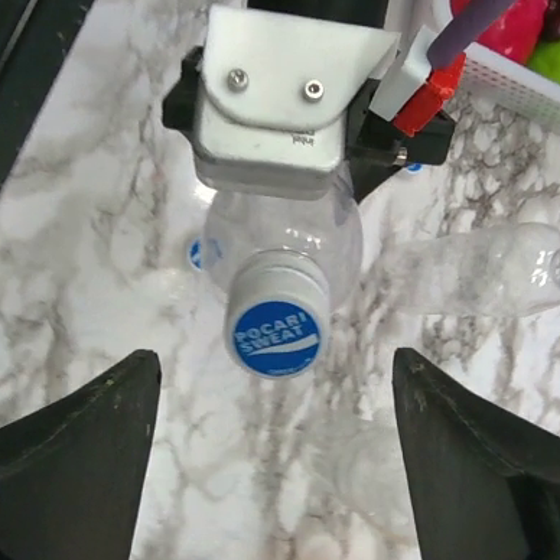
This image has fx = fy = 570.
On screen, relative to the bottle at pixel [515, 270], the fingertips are lower.
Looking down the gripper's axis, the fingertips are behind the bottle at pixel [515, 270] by 157 millimeters.
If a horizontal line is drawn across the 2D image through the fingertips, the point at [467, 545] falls below it.
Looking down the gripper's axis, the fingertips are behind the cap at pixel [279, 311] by 14 millimeters.
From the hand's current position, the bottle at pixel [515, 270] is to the right.
